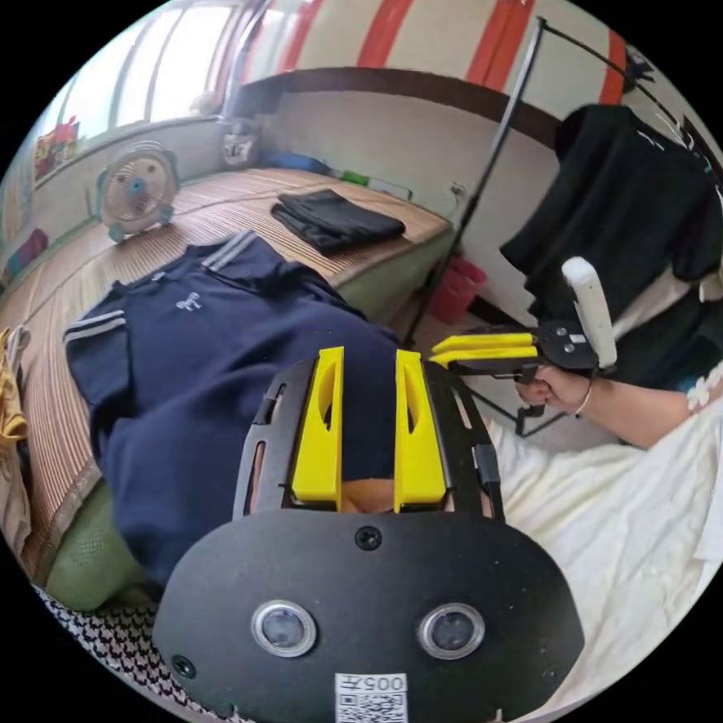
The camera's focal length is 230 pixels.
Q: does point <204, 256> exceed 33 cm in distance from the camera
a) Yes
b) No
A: a)
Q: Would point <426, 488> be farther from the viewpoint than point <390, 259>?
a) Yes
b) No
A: b)
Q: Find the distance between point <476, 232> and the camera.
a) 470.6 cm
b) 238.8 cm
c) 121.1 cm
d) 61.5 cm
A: c)
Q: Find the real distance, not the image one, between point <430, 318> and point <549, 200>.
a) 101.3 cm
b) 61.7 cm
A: a)
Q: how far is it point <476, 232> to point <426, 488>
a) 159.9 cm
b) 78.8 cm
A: a)
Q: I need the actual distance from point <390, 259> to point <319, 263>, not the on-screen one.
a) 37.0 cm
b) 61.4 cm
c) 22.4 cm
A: c)
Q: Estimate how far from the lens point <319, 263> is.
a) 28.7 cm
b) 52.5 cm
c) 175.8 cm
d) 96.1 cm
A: b)
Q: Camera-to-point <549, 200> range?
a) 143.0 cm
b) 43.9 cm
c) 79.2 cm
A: b)
